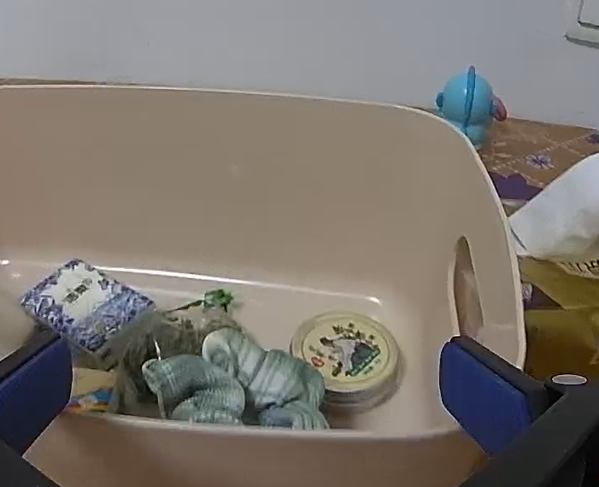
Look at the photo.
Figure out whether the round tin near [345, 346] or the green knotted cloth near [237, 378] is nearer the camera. The green knotted cloth
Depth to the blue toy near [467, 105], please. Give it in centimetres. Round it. ~50 cm
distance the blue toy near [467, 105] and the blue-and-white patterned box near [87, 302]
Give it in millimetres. ~337 mm
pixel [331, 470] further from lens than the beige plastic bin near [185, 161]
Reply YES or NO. NO
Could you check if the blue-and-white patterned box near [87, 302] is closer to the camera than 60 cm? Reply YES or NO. YES
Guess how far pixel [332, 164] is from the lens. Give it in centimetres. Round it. ~33 cm
